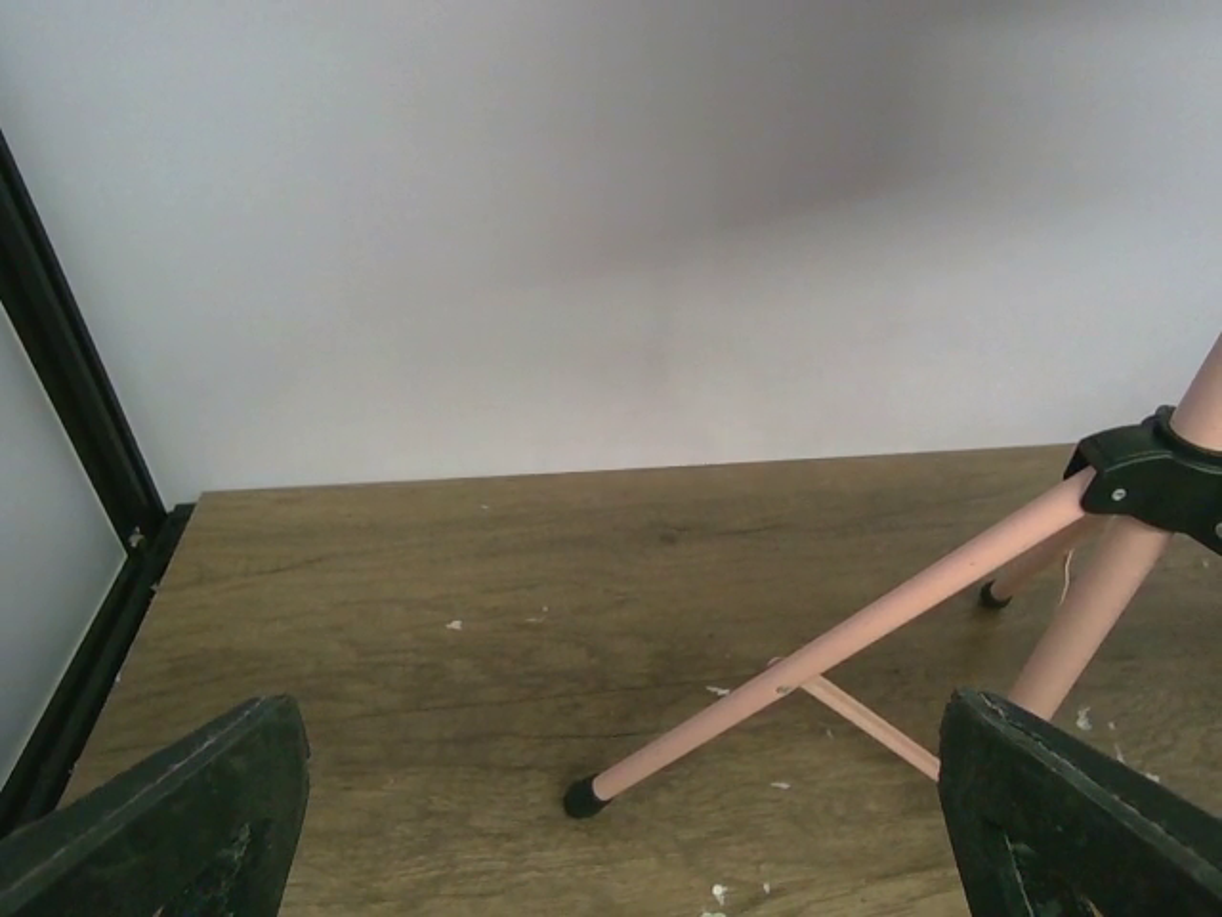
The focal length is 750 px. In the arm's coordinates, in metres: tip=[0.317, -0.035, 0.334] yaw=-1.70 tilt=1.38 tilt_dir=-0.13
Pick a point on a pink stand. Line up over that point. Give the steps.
Pink stand: pixel (1045, 530)
Where the gripper would land: below the picture
Offset right in the picture ~ 0.150 m
Offset up in the picture ~ 0.142 m
Picture right, in the arm's axes = (cos(yaw), sin(yaw)) = (cos(-1.70), sin(-1.70)) = (-0.129, -0.992)
Picture up, in the arm's axes = (-sin(yaw), cos(yaw)) = (0.992, -0.129)
Move = offset right * picture right + offset up * picture up = 0.150 * (-0.129, -0.992) + 0.142 * (0.992, -0.129) = (0.122, -0.167) m
New position = tip + move = (0.317, -0.035) + (0.122, -0.167) = (0.439, -0.202) m
Length of the move = sqrt(0.122**2 + (-0.167)**2) = 0.207 m
Lined up already (within 0.02 m)? 0.207 >= 0.02, so no
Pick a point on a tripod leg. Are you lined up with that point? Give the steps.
Tripod leg: pixel (1131, 545)
Where the gripper would land: below the picture
Offset right in the picture ~ 0.185 m
Offset up in the picture ~ 0.143 m
Picture right, in the arm's axes = (cos(yaw), sin(yaw)) = (cos(-1.70), sin(-1.70)) = (-0.129, -0.992)
Picture up, in the arm's axes = (-sin(yaw), cos(yaw)) = (0.992, -0.129)
Move = offset right * picture right + offset up * picture up = 0.185 * (-0.129, -0.992) + 0.143 * (0.992, -0.129) = (0.118, -0.202) m
New position = tip + move = (0.317, -0.035) + (0.118, -0.202) = (0.435, -0.237) m
Length of the move = sqrt(0.118**2 + (-0.202)**2) = 0.234 m
Lined up (within 0.02 m)? 0.234 >= 0.02, so no
